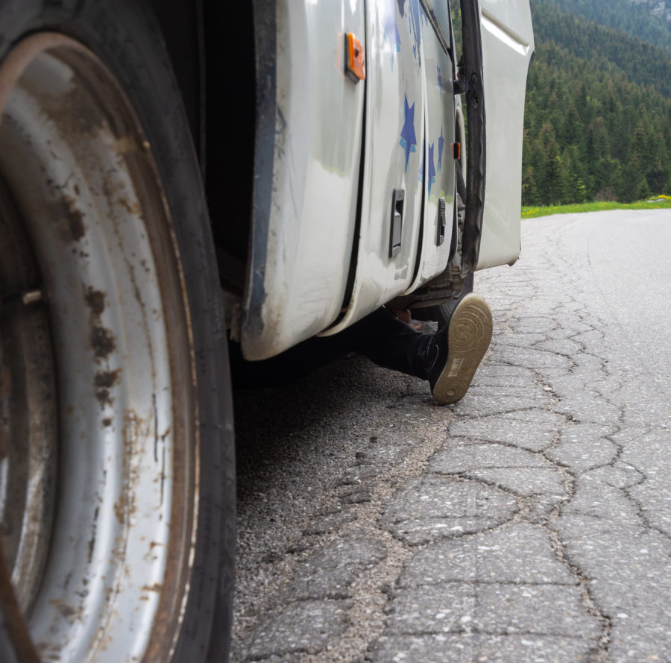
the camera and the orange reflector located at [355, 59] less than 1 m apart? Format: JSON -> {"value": false}
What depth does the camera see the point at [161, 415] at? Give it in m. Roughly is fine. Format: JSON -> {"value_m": 1.7}
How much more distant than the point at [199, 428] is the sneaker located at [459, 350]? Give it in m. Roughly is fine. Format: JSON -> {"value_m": 1.2}
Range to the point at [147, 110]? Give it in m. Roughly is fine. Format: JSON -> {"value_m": 1.7}
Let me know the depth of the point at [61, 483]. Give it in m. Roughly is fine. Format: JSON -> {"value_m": 1.7}
